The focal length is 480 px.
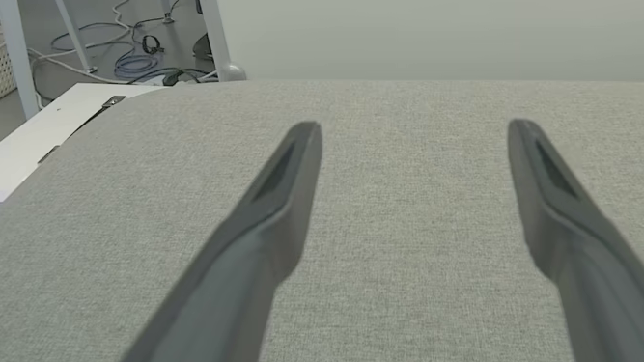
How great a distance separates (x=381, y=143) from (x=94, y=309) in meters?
0.230

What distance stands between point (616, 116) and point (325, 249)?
296 millimetres

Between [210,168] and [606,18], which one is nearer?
[210,168]

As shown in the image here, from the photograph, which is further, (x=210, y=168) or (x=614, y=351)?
(x=210, y=168)

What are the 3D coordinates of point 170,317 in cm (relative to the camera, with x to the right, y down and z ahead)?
(-2.0, 1.8, 7.0)

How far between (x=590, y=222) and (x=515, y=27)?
0.657 metres

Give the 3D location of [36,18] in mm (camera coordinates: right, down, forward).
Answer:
(-1071, -614, 1844)

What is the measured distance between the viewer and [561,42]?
63.2cm

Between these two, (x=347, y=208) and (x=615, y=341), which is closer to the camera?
(x=615, y=341)

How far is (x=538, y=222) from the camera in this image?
0.080 meters

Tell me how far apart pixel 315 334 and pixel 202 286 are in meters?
0.220

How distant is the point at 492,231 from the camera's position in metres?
0.312

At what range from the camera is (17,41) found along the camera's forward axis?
108.1 cm

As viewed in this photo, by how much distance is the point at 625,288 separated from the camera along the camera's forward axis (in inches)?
2.47

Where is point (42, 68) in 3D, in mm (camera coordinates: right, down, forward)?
(-832, -343, 1491)

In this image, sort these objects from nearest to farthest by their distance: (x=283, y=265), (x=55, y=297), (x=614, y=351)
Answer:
(x=614, y=351) < (x=283, y=265) < (x=55, y=297)

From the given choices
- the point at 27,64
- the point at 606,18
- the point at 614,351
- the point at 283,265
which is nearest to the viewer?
the point at 614,351

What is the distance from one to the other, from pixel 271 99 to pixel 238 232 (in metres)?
0.422

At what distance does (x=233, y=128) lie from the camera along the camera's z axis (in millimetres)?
452

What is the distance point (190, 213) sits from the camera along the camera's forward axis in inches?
14.51

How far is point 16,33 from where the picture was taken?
3.505 feet

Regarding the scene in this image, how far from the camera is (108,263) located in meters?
0.344

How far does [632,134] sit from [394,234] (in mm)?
236
